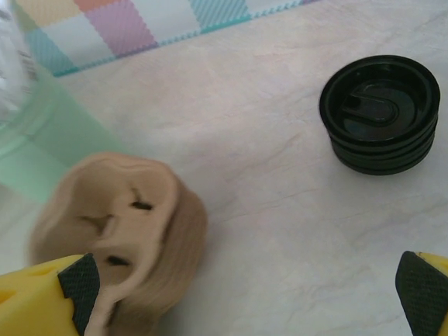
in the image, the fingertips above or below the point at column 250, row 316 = above
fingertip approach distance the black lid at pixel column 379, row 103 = 19 cm
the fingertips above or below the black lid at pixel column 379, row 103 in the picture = below
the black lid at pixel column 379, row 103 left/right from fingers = right by 12 cm
